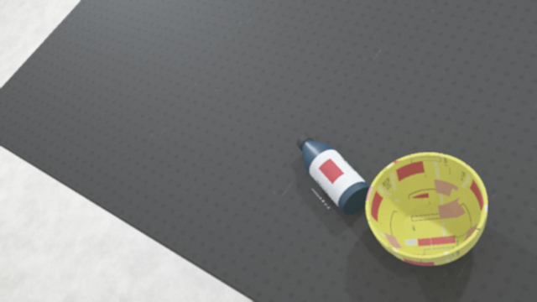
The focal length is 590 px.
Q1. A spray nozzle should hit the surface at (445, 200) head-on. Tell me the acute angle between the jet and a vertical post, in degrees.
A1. 44°

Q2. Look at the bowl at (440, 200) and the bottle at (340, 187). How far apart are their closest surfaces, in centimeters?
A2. 3.0 centimetres

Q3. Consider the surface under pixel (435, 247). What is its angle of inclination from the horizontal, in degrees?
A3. 0°

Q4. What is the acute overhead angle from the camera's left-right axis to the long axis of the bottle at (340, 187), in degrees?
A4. 58°

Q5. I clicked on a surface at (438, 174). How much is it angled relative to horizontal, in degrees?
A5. 68°

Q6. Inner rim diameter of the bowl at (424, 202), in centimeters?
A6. 16.6 centimetres

